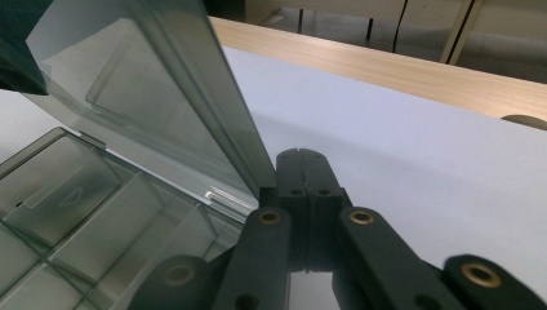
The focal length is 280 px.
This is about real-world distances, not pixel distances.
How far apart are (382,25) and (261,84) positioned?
1.75 metres

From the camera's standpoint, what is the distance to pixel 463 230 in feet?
0.56

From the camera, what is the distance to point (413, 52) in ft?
4.91

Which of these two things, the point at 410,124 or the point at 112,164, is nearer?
the point at 112,164

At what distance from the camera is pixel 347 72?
0.33m

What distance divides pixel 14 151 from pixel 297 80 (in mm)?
281

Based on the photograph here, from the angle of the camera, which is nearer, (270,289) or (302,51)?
(270,289)

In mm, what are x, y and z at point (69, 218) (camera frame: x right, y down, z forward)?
(-125, 39, 171)

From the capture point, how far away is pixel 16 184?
180 millimetres

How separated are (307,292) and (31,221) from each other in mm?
166

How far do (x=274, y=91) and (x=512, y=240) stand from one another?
0.712ft

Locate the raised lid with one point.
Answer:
[147, 97]

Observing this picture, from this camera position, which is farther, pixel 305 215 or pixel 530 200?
pixel 530 200

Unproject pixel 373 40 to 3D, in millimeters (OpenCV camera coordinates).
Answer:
(587, -666, 1633)

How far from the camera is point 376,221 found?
0.216ft

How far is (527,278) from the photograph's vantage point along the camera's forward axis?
0.498 feet

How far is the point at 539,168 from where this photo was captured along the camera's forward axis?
19.4cm

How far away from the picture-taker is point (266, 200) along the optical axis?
86 millimetres
